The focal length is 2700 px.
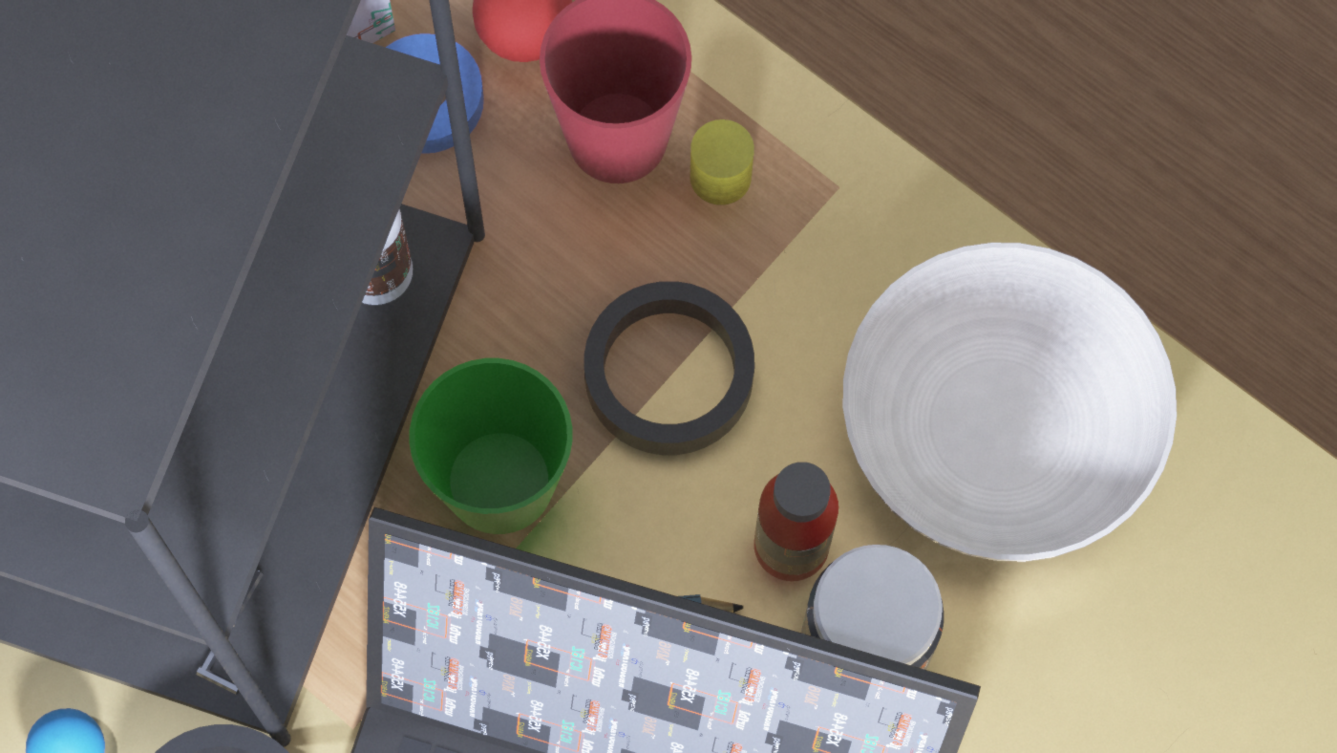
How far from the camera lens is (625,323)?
157.7 cm

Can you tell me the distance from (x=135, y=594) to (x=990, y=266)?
0.54 metres

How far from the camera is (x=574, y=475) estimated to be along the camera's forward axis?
1558 millimetres

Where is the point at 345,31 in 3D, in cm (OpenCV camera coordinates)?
(-13.8, -14.8, 115.6)

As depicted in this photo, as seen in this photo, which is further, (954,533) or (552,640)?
(954,533)

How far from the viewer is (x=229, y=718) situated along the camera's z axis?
1502 millimetres

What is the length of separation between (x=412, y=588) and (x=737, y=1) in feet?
4.59

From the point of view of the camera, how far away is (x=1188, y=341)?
2574 mm

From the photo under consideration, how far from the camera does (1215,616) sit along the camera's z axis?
153.5cm

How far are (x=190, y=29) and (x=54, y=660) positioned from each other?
50.3cm

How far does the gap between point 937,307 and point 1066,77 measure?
3.753 ft

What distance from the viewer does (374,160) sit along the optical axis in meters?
1.37

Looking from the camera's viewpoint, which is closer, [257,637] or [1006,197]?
[257,637]

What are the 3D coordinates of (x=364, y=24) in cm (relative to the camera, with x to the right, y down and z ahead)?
(-18.2, -21.1, 161.6)

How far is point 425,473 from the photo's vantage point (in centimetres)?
146.6

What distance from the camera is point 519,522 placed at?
1.51m

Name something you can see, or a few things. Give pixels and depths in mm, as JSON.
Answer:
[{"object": "bowl", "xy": [1008, 401], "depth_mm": 1570}, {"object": "bottle", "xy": [795, 522], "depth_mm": 1448}]

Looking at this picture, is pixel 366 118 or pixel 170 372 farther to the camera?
pixel 366 118
